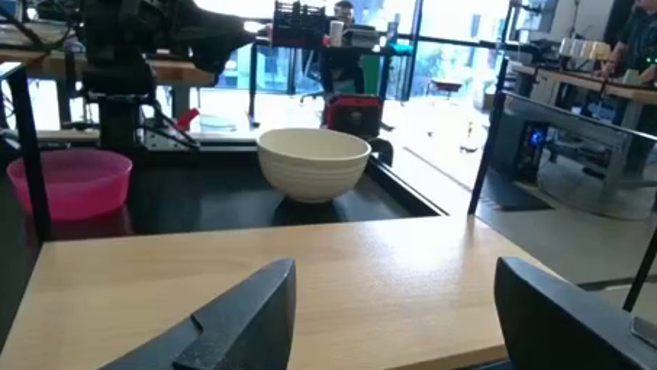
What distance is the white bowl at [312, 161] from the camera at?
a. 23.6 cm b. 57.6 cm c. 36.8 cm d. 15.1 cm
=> b.
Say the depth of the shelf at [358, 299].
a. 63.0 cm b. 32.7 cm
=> b.
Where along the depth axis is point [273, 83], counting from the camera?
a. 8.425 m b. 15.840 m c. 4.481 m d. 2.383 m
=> c.
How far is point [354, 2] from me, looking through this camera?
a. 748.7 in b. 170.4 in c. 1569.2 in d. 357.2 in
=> b.
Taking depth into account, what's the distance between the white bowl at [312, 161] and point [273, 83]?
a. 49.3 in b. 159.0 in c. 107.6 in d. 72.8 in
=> b.
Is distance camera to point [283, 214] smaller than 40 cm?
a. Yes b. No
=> b.
